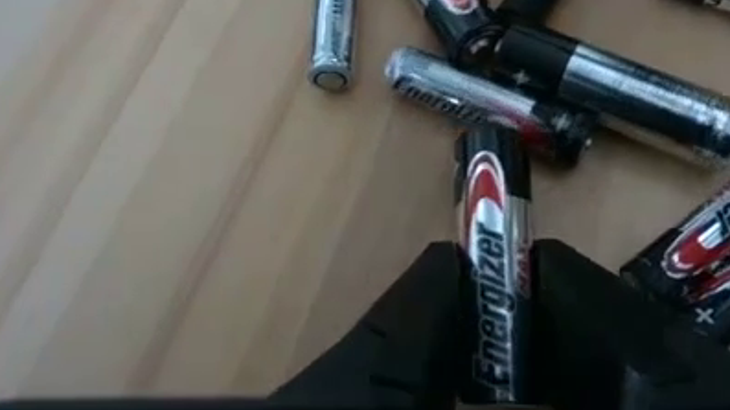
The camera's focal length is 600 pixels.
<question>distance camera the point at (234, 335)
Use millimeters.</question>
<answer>116 millimeters.</answer>
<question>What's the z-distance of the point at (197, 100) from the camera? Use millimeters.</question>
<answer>136 millimeters.</answer>
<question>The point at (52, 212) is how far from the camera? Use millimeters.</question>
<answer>132 millimeters.</answer>
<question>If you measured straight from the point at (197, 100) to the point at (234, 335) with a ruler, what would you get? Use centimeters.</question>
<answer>5.3 centimeters.</answer>
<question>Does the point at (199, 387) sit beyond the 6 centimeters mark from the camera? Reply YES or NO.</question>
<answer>YES.</answer>
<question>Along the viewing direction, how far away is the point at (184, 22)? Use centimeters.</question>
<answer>14.4 centimeters.</answer>
